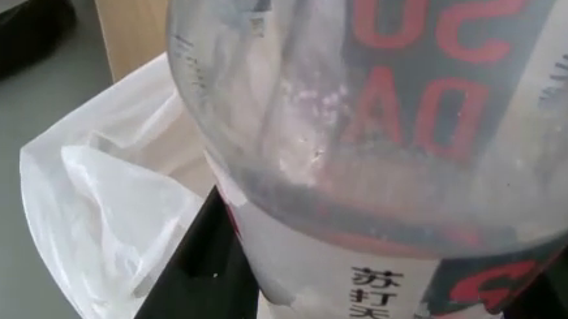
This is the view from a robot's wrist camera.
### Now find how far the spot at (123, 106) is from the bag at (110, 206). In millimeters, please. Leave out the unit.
61

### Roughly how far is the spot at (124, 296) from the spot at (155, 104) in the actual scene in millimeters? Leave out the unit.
109

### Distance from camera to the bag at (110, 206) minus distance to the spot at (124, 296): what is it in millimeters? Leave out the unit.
28

